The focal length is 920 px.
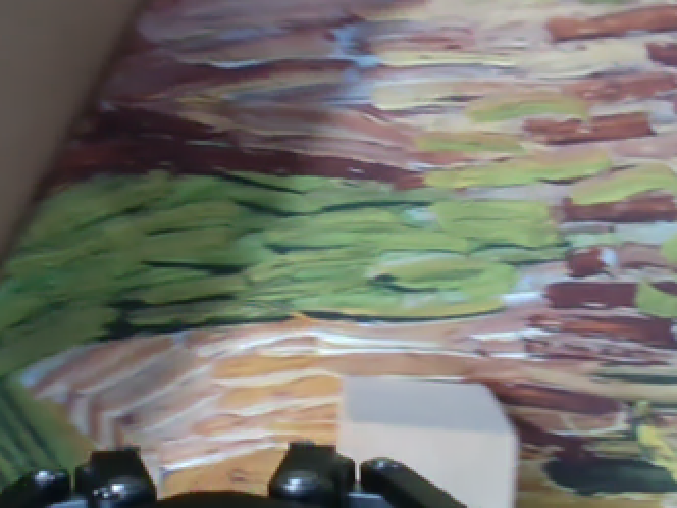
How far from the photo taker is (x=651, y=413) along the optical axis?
1.281 feet

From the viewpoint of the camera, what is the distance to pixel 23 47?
31.7 centimetres

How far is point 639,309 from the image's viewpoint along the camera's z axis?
384 mm

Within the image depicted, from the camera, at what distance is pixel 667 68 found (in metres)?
0.373

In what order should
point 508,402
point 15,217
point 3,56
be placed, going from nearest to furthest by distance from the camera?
point 3,56 → point 15,217 → point 508,402

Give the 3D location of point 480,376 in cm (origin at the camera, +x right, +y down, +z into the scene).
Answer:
(5.6, 4.9, 38.5)

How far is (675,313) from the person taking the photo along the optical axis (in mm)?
386

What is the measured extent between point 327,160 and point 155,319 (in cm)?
9.6

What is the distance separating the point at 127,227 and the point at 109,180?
0.067 ft

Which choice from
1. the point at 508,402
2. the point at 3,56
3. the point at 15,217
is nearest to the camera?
the point at 3,56

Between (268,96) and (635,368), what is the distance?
181 millimetres

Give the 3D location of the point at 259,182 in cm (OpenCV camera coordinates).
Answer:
(-3.2, -2.9, 37.0)

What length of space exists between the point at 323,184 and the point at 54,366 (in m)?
0.134

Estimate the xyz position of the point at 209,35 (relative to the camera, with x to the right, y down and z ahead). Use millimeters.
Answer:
(-51, -87, 359)

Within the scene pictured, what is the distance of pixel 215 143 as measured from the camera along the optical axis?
0.366m

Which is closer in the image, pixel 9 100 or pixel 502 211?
pixel 9 100

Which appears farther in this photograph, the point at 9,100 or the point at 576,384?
the point at 576,384

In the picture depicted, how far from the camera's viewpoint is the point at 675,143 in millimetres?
377

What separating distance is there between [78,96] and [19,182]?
4.2 centimetres

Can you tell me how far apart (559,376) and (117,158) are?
19.8cm

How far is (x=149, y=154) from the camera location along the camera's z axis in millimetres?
364

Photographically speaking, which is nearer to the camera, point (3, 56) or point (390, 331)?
point (3, 56)

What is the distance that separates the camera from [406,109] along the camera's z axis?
14.54 inches
